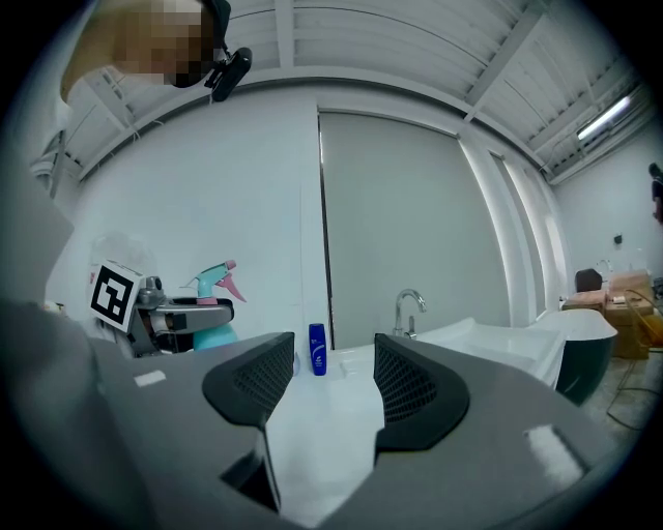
### Calculate the distance from point (x=327, y=360) to the spray bottle @ (x=209, y=297). (Unit: inches) Round it.
19

### Between point (x=291, y=237) and point (x=411, y=135), what's the distance in inches? Round it.
58

### What depth does the camera see point (x=290, y=178) at in inches? Round it.
27

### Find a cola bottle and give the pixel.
not visible

